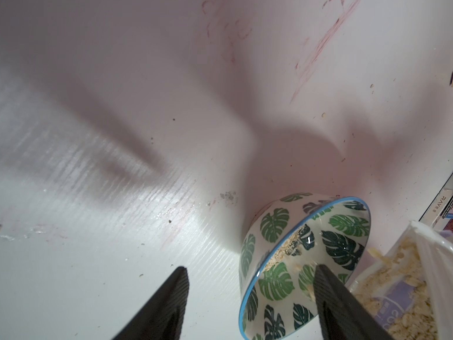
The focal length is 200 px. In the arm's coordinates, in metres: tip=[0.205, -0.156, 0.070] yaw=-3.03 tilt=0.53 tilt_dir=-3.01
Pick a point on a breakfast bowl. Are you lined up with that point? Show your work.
Breakfast bowl: at (276, 228)
Spot straight below the gripper: (209, 204)
Gap right in the image ≈ 0.027 m
Gap up in the image ≈ 0.001 m
Image right, in the arm's axes = (cos(yaw), sin(yaw)) = (cos(-3.03), sin(-3.03)) = (-0.994, -0.111)
Image up, in the arm's axes = (-sin(yaw), cos(yaw)) = (0.111, -0.994)
Move = gap right × image right + gap up × image up = 0.027 × (-0.994, -0.111) + 0.001 × (0.111, -0.994) = (-0.027, -0.004) m
Goal = tip + move = (0.205, -0.156) + (-0.027, -0.004) = (0.178, -0.160) m
Length of the move = √((-0.027)² + (-0.004)²) = 0.027 m
Lined up (within 0.02 m)? 0.027 ≥ 0.02, so no
